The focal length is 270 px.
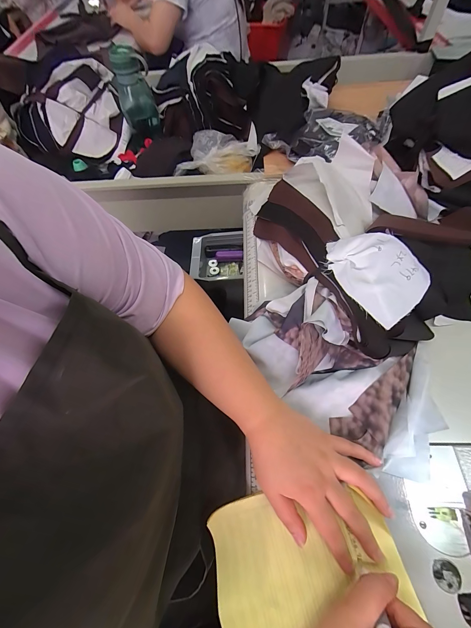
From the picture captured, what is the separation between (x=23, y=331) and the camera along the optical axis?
17.7cm

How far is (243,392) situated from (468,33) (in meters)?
1.37

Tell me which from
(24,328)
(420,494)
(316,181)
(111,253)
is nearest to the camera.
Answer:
(24,328)

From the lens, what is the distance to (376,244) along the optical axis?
1.054 ft

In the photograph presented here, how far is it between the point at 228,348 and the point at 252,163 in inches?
18.38

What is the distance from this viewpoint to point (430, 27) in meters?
0.87

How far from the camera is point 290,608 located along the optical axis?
0.831 feet

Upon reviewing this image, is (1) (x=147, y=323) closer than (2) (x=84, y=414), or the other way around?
(2) (x=84, y=414)

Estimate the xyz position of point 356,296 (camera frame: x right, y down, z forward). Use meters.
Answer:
(0.142, -0.021, 0.312)

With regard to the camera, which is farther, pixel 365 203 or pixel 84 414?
pixel 365 203

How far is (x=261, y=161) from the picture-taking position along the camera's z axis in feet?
1.87

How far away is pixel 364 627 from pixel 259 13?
9.677ft

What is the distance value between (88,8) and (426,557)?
187.0 centimetres

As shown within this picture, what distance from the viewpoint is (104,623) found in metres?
0.17

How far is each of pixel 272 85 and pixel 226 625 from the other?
3.108 ft

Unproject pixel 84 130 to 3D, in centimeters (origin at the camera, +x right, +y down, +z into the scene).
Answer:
(-42.6, -51.9, 75.7)

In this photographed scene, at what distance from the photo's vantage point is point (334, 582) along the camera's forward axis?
0.26 metres

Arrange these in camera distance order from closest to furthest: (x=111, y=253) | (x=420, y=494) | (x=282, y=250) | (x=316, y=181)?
(x=111, y=253) → (x=420, y=494) → (x=282, y=250) → (x=316, y=181)

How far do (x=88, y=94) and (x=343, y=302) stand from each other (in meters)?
0.89

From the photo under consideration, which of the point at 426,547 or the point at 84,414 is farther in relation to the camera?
the point at 426,547

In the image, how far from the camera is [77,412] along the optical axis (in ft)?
0.61

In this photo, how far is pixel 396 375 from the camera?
0.33 meters

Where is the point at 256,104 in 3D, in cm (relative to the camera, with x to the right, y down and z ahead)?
(5.7, -56.8, 72.1)
